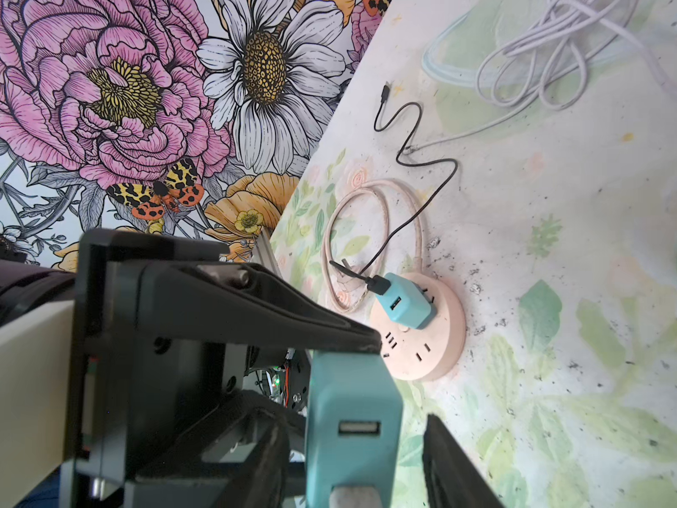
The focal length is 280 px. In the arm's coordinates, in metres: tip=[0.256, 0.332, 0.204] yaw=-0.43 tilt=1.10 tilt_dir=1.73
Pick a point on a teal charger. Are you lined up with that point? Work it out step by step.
Teal charger: pixel (356, 401)
Going straight down, the gripper lands at: (352, 431)
Offset right in the picture ≈ 0.016 m
Offset up in the picture ≈ 0.009 m
Picture right, in the arm's axes = (cos(yaw), sin(yaw)) = (cos(-0.43), sin(-0.43)) = (0.909, -0.417)
Picture up, in the arm's axes = (-sin(yaw), cos(yaw)) = (0.417, 0.909)
Move = offset right · picture right + offset up · picture up = 0.016 · (0.909, -0.417) + 0.009 · (0.417, 0.909) = (0.018, 0.002) m
New position = tip + move = (0.256, 0.332) + (0.018, 0.002) = (0.274, 0.334) m
Distance to move = √(0.018² + 0.002²) = 0.018 m
Lined up (within 0.02 m)? 0.018 < 0.02, so yes
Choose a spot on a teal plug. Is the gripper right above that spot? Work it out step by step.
Teal plug: pixel (409, 309)
Going straight down, the gripper lands at: (352, 431)
Offset right in the picture ≈ -0.061 m, ignoring height (the point only appears right of the landing spot because of the viewpoint)
Offset up in the picture ≈ 0.068 m
Picture right, in the arm's axes = (cos(yaw), sin(yaw)) = (cos(-0.43), sin(-0.43)) = (0.909, -0.417)
Picture up, in the arm's axes = (-sin(yaw), cos(yaw)) = (0.417, 0.909)
Move = offset right · picture right + offset up · picture up = -0.061 · (0.909, -0.417) + 0.068 · (0.417, 0.909) = (-0.027, 0.087) m
New position = tip + move = (0.256, 0.332) + (-0.027, 0.087) = (0.229, 0.419) m
Distance to move = √((-0.027)² + 0.087²) = 0.091 m
Lined up (within 0.02 m)? 0.091 ≥ 0.02, so no
